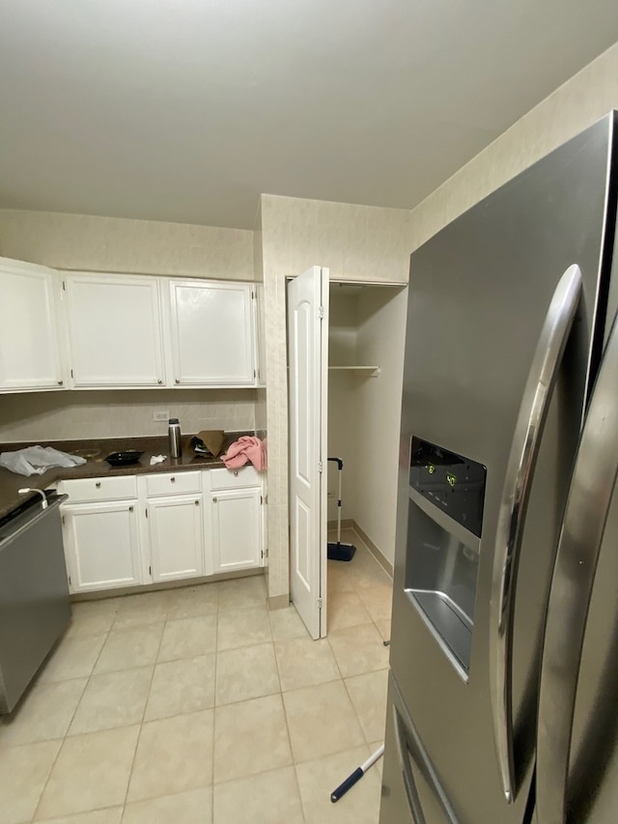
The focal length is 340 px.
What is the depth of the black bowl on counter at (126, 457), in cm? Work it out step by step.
Opposite edges: (105, 460), (142, 455)
Real size ≈ 25.2 cm
Size in the image = √((142 − 105)² + (460 − 455)²) = 37 px
Distance from the camera = focal length × real size / size in the image = 340 × 25.2 / 37 = 231.6 cm
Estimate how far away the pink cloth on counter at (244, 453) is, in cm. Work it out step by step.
Opposite edges: (221, 458), (266, 458)
Real size ≈ 30.7 cm
Size in the image = 266 − 221 = 45 px
Distance from the camera = focal length × real size / size in the image = 340 × 30.7 / 45 = 232.0 cm
